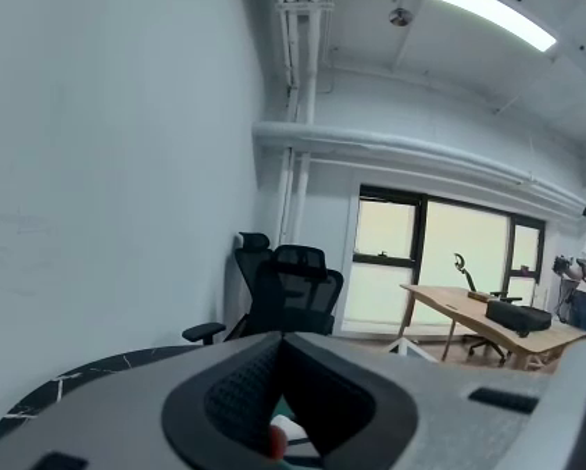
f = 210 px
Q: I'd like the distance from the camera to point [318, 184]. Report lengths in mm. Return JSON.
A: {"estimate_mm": 2373}
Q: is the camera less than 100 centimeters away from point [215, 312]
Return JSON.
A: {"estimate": false}
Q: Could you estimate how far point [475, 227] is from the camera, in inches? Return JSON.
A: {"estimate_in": 102.0}
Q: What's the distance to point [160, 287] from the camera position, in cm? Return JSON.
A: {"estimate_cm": 84.3}
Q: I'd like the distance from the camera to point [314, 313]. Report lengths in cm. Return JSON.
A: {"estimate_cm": 114.9}
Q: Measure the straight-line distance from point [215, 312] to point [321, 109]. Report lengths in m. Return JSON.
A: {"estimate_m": 2.333}
